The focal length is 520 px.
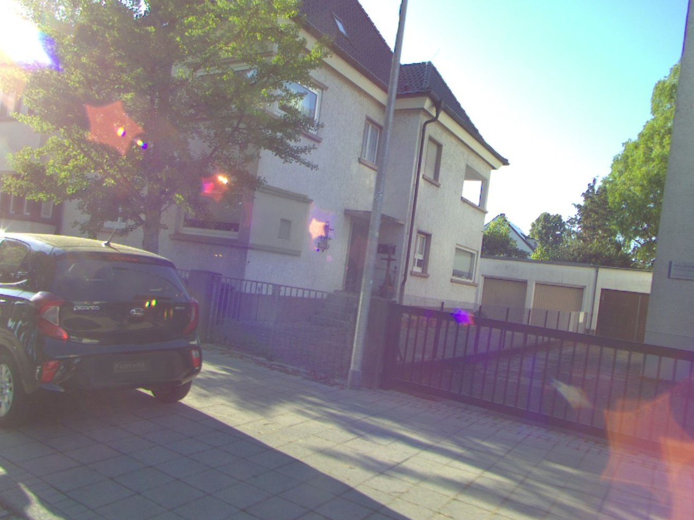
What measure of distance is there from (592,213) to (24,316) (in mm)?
31704

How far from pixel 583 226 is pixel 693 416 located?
24009 mm

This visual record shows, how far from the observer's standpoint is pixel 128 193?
1095 cm

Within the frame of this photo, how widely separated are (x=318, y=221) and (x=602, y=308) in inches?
587

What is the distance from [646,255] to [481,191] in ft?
99.1

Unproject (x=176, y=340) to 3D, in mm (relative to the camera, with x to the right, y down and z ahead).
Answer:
(-1550, 710, 4738)

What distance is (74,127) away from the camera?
9437 mm

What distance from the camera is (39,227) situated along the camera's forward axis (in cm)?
1664

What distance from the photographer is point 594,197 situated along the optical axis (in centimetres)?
3010

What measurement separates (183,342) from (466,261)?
22796 millimetres

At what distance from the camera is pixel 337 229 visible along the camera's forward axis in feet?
50.6

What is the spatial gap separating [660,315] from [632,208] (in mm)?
31626

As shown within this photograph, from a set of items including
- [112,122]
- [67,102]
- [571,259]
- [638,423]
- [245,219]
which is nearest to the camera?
[638,423]

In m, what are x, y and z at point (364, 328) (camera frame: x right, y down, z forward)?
(0.24, 0.87, 6.77)

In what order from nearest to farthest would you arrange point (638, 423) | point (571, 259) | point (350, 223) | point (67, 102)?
point (638, 423), point (67, 102), point (350, 223), point (571, 259)

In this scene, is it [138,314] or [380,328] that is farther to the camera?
[380,328]

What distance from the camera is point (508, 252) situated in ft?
101

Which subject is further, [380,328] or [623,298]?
[623,298]

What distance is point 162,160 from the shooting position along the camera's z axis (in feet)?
34.7

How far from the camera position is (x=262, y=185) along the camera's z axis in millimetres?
10439

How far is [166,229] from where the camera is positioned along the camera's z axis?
1193cm

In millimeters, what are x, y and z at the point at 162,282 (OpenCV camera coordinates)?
(-1703, 207, 4826)

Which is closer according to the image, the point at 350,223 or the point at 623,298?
the point at 350,223
